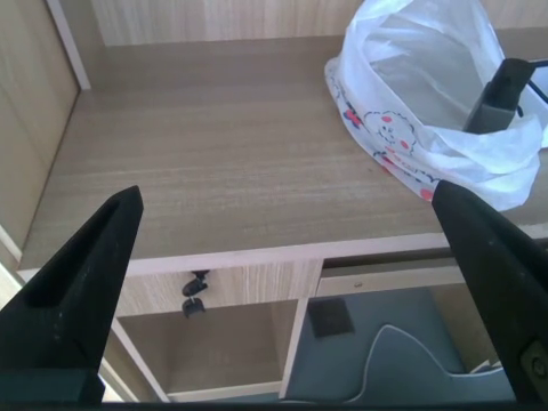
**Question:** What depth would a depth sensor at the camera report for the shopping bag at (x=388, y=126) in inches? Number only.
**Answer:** 16.3

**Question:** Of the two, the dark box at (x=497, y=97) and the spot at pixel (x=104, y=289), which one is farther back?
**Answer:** dark box at (x=497, y=97)

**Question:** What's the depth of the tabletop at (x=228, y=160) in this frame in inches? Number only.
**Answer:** 17.6

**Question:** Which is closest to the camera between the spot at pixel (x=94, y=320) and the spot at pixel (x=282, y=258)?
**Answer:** spot at pixel (x=94, y=320)

